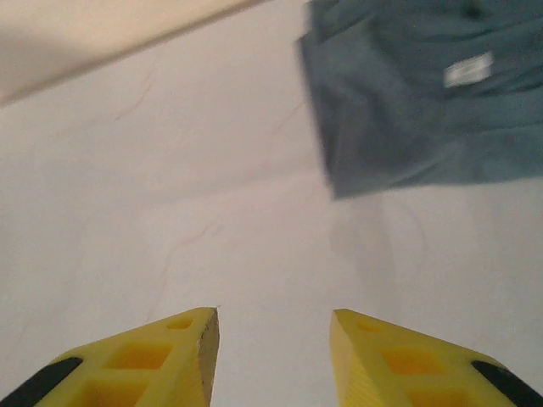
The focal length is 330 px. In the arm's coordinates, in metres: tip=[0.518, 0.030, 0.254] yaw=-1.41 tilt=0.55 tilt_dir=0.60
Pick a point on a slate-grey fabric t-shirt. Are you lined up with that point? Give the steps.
Slate-grey fabric t-shirt: at (424, 110)
Spot straight below the gripper: (335, 244)
Offset right in the picture ≈ 0.077 m
Offset up in the picture ≈ 0.116 m
Picture right, in the arm's axes = (cos(yaw), sin(yaw)) = (cos(-1.41), sin(-1.41)) = (0.160, -0.987)
Picture up, in the arm's axes = (-sin(yaw), cos(yaw)) = (0.987, 0.160)
Move = offset right × picture right + offset up × picture up = 0.077 × (0.160, -0.987) + 0.116 × (0.987, 0.160) = (0.127, -0.057) m
Target = tip + move = (0.518, 0.030) + (0.127, -0.057) = (0.645, -0.027) m
Distance to move = √(0.127² + (-0.057)²) = 0.139 m
Lined up (within 0.02 m)? 0.139 ≥ 0.02, so no
